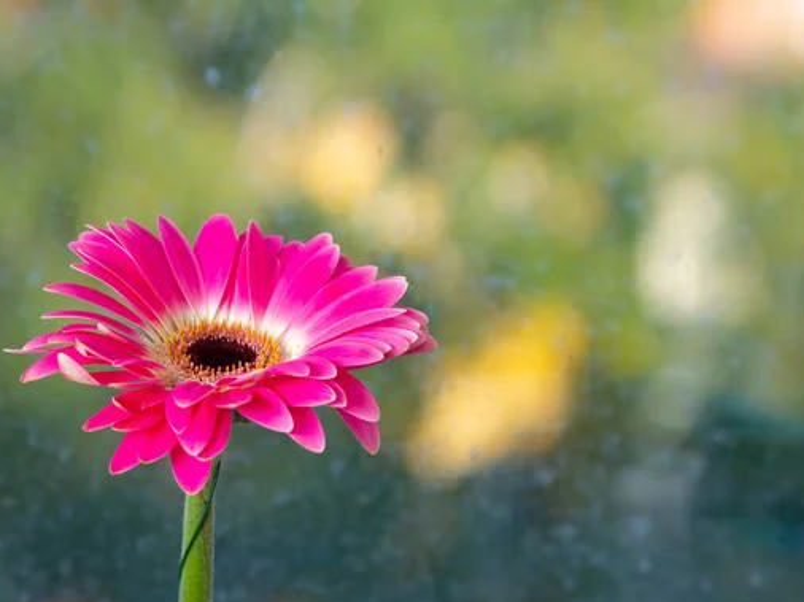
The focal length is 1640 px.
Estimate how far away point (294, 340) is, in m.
0.39
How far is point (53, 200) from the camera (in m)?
0.50
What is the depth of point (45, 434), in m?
0.51
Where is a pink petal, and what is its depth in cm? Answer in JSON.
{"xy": [355, 307], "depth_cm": 38.0}
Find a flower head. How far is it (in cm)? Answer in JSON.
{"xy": [221, 339], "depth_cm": 39.0}
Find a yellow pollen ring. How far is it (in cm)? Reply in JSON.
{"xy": [218, 351], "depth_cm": 38.5}
